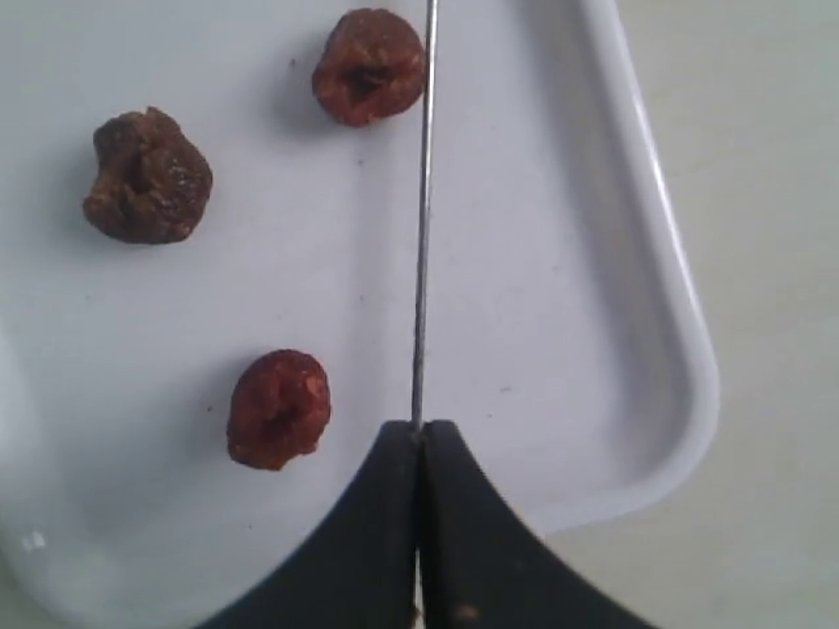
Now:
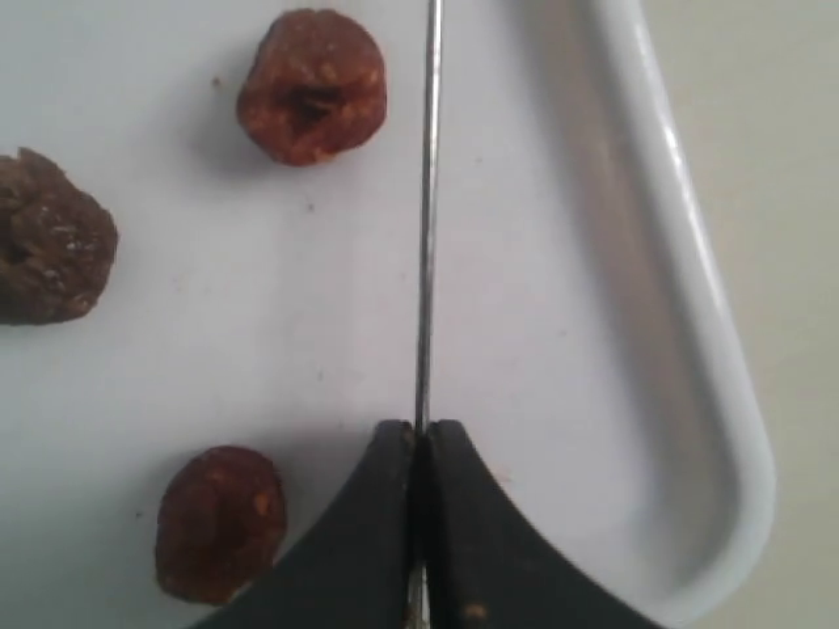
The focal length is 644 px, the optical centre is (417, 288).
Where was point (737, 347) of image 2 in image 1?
[691, 285]
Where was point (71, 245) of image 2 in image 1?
[182, 182]
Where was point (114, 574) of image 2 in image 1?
[189, 454]
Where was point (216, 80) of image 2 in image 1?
[293, 60]
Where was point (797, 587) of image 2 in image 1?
[739, 489]
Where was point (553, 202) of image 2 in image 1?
[552, 166]
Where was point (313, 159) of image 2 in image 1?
[367, 121]
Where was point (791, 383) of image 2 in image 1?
[738, 319]
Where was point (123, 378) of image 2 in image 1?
[206, 294]
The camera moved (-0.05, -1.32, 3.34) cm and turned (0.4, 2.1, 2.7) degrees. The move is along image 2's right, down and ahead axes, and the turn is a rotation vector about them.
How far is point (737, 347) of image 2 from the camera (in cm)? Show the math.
Match in image 1: (691, 285)
Lens distortion: small
Corrected for the turn = (691, 285) rotated by (-0.4, -2.1, -2.7) degrees = (663, 277)
Disparity in x = 663 - 737 = -74 px
Pixels from centre = 663 - 417 = 246 px
Depth = (focal length * move right - pixels from centre * move ahead) / disparity = (644 * (-0.05) - 246 * 3.34) / (-74) = (-32.2 - 821.64) / (-74) = -853.84 / (-74) = 11.5 cm
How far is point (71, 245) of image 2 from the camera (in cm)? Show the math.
Match in image 1: (182, 182)
Lens distortion: small
Corrected for the turn = (182, 182) rotated by (-0.4, -2.1, -2.7) degrees = (150, 197)
Disparity in x = 150 - 71 = 79 px
Pixels from centre = 150 - 417 = -267 px
Depth = (focal length * move right - pixels from centre * move ahead) / disparity = (644 * (-0.05) - (-267) * 3.34) / 79 = (-32.2 - (-891.78)) / 79 = 859.58 / 79 = 10.9 cm
